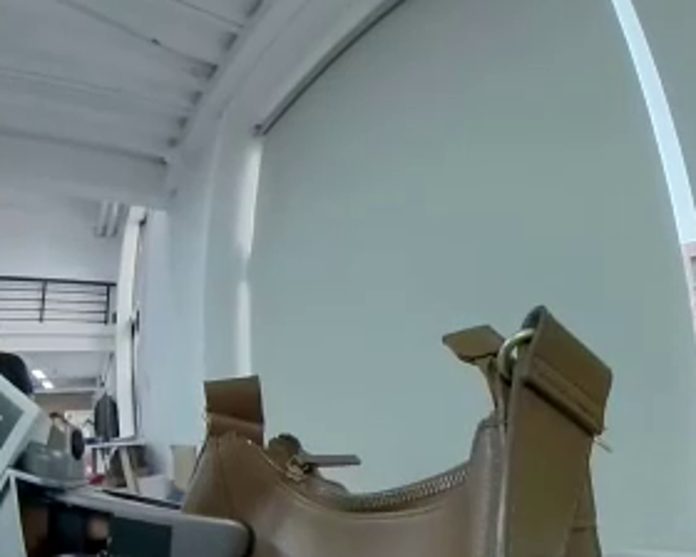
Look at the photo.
Could you check which is nearer to the camera, the spot at (264, 369) or the spot at (374, 314)? -> the spot at (374, 314)
Range to the spot at (339, 414)? -> 119.0 centimetres
Give me the depth of the spot at (321, 446). -> 125.3 centimetres
